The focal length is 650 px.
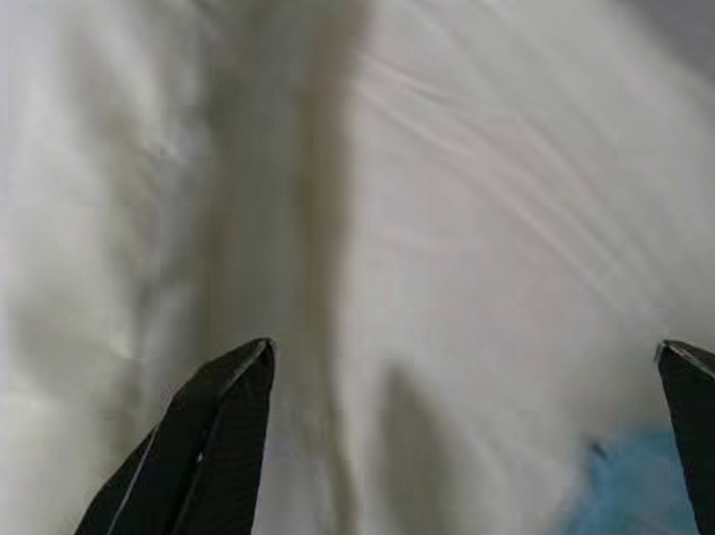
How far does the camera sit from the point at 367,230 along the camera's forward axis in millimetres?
216

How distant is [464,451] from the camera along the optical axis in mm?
208

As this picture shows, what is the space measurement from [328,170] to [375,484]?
105mm

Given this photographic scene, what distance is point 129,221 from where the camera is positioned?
15.1 cm

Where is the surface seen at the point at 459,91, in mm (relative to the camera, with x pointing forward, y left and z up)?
(250, -40, 69)

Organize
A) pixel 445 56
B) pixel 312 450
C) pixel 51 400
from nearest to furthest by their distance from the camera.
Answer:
pixel 51 400 → pixel 312 450 → pixel 445 56

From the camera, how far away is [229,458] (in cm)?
8.9

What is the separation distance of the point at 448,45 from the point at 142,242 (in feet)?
0.53

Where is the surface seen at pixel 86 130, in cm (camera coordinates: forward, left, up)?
(15.7, 6.3, 3.2)

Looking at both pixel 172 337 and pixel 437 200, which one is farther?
pixel 437 200

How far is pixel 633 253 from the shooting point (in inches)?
9.63

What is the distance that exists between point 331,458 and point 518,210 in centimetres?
11.1

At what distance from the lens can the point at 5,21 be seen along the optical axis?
17.5cm

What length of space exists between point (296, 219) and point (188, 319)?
0.212 ft

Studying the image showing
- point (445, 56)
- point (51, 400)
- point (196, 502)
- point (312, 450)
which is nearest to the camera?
point (196, 502)

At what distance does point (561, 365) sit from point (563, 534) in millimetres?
58

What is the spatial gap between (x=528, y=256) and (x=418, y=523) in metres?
0.10

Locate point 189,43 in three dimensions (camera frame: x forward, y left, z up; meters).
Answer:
(0.175, 0.044, 0.059)

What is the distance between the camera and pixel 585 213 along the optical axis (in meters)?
0.24

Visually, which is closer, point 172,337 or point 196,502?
point 196,502

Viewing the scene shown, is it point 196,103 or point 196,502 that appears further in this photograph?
point 196,103

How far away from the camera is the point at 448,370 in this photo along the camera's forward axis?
0.690 ft

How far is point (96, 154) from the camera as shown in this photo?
6.10 inches
